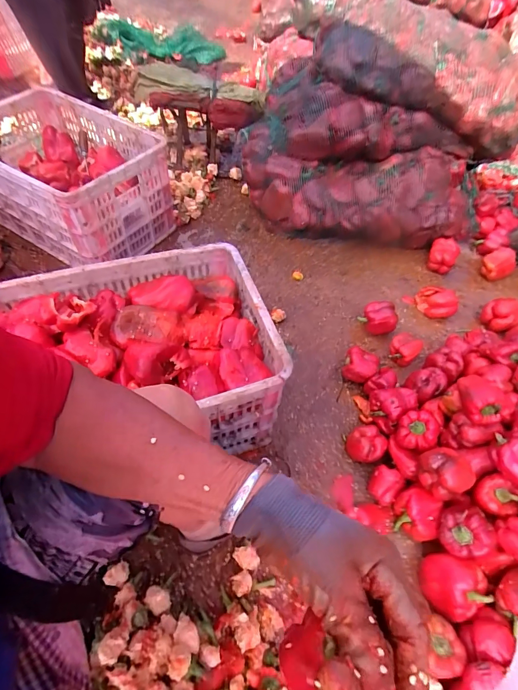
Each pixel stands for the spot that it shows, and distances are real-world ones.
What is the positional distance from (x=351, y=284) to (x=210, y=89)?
0.923 meters

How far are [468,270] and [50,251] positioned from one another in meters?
1.352

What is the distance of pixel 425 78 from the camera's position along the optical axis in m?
1.068

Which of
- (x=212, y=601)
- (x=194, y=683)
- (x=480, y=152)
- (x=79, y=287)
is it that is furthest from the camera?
(x=480, y=152)

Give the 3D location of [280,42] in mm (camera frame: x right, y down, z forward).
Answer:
(87, -1214, 1472)

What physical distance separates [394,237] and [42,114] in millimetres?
1261

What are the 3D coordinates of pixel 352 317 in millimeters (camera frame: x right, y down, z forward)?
(279, -83, 1100)

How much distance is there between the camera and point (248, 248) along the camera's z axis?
1247 mm

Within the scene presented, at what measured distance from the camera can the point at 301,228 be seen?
3.993 ft

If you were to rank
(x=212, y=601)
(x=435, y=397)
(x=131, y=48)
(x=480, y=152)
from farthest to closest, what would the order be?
(x=131, y=48) > (x=480, y=152) > (x=435, y=397) > (x=212, y=601)

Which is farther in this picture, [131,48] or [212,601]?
[131,48]

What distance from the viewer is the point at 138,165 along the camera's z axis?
100.9cm

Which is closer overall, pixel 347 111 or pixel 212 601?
pixel 212 601

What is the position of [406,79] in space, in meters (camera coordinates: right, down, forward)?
(0.421, -0.755, 1.044)

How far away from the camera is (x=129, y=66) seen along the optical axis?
213.6cm

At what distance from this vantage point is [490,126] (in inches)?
46.57

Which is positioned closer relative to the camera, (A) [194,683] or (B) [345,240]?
(A) [194,683]

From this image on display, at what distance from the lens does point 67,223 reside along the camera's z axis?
0.946 metres

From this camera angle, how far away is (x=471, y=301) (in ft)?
3.836

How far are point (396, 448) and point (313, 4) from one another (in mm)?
1438

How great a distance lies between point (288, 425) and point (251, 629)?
15.26 inches

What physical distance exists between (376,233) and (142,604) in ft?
3.885

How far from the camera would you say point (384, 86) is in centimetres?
106.3
